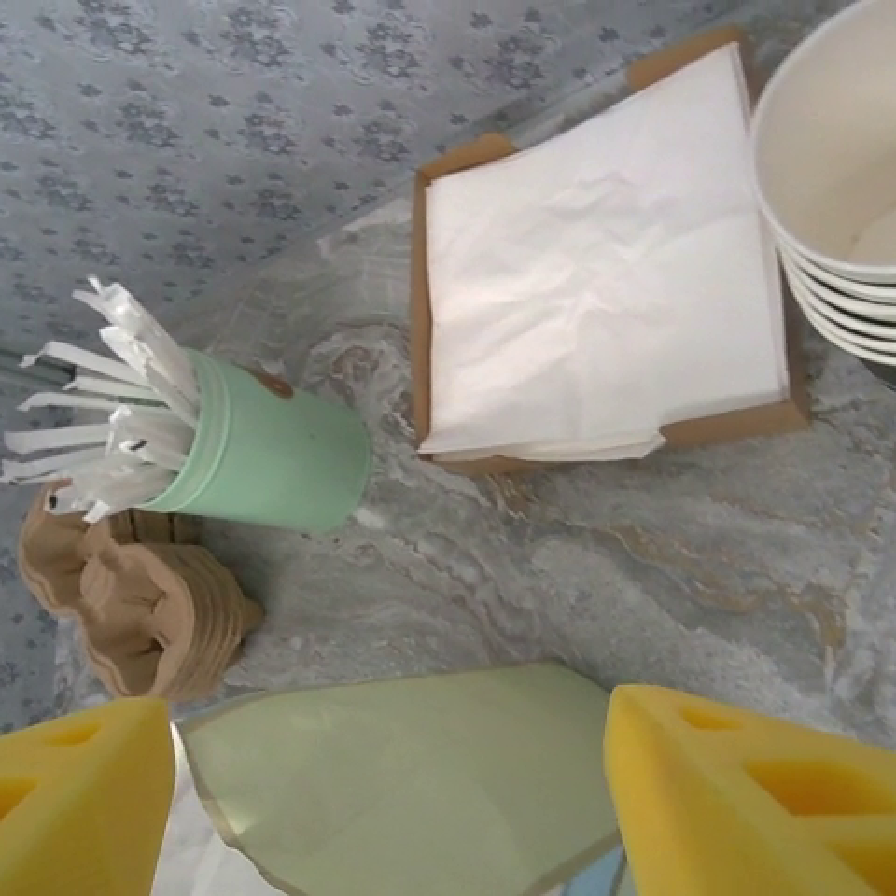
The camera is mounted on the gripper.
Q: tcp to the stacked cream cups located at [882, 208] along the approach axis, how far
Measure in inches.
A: 8.7 inches.
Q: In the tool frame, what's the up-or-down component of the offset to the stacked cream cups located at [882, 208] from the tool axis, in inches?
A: Up 1.5 inches.
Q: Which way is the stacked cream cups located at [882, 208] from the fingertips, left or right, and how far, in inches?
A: Right 7.6 inches.
